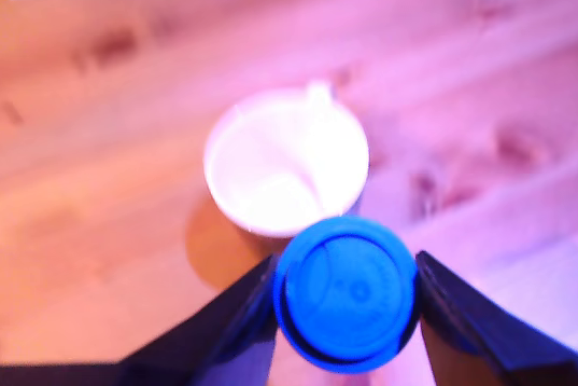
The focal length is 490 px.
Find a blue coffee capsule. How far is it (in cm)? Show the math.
Location: (346, 302)
Edge pixels: (345, 217), (345, 372)
Size in pixels = 372 - 217 = 155 px
Physical size ≈ 3.4 cm
Distance = focal length · physical size / size in pixels = 490 · 3.4 / 155 = 10.7 cm
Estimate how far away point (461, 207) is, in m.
0.308
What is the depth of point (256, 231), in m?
0.235
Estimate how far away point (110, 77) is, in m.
0.381
